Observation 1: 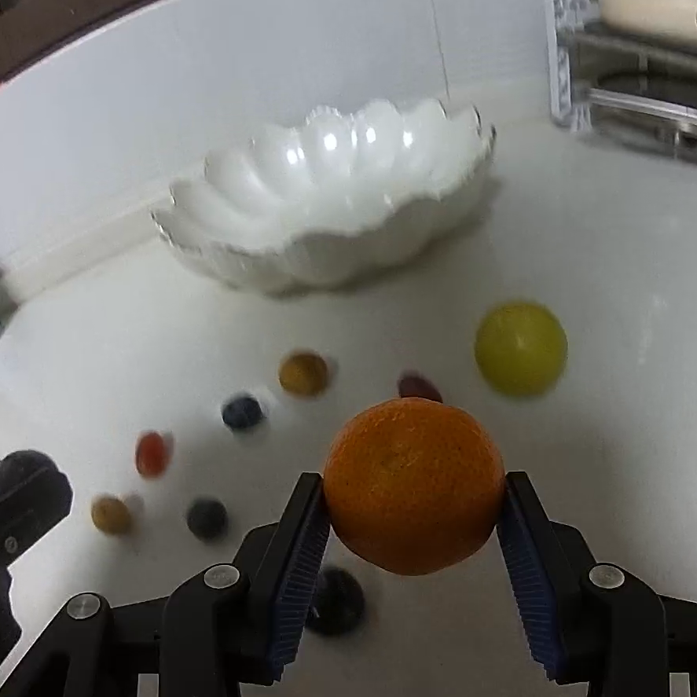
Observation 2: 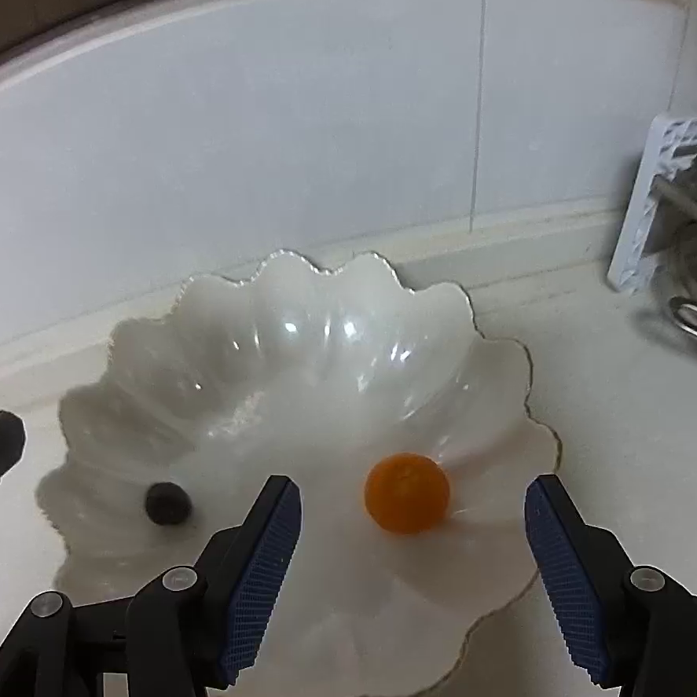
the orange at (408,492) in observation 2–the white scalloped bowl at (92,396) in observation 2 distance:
20.5 cm
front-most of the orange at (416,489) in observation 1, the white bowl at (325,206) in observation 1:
the orange
